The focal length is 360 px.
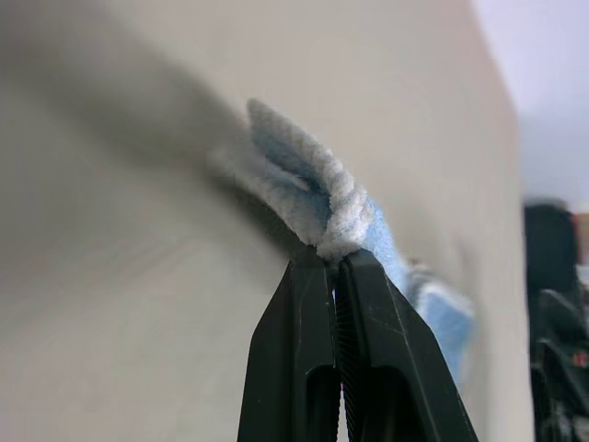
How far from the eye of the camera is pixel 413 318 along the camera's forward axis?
0.069 meters

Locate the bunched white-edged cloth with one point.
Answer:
(322,197)

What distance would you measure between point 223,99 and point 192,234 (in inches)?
2.85

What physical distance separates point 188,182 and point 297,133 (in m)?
0.069

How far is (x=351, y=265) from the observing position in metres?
0.078

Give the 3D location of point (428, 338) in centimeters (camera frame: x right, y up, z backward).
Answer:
(2.4, -2.1, -6.6)

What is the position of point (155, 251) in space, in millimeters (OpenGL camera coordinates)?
(-54, -11, -140)

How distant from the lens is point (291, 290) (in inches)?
2.87

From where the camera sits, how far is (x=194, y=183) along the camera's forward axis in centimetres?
15.8

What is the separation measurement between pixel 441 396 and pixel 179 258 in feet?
0.377

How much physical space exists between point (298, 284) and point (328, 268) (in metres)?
0.015

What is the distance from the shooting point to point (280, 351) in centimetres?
6.3

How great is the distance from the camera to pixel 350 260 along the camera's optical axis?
80 millimetres

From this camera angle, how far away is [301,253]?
0.278 ft

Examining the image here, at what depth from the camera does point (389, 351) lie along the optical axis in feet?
0.200
